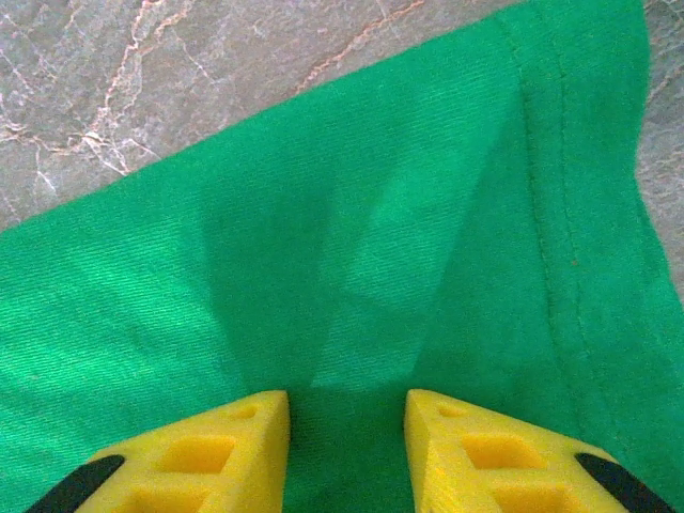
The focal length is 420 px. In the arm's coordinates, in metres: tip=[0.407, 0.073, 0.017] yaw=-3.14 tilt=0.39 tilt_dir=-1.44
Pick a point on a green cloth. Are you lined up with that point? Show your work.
Green cloth: at (425, 223)
Where the gripper would land: (348, 410)
Offset right in the picture ≈ 0.016 m
Offset up in the picture ≈ 0.042 m
Picture right, in the arm's axes = (cos(yaw), sin(yaw)) = (cos(-3.14), sin(-3.14)) = (-1.000, -0.002)
Picture up, in the arm's axes = (-sin(yaw), cos(yaw)) = (0.002, -1.000)
Move = offset right × picture right + offset up × picture up = 0.016 × (-1.000, -0.002) + 0.042 × (0.002, -1.000) = (-0.016, -0.042) m
Target = tip + move = (0.407, 0.073) + (-0.016, -0.042) = (0.391, 0.031) m
Length of the move = √((-0.016)² + (-0.042)²) = 0.045 m
Lined up (within 0.02 m)? 0.045 ≥ 0.02, so no
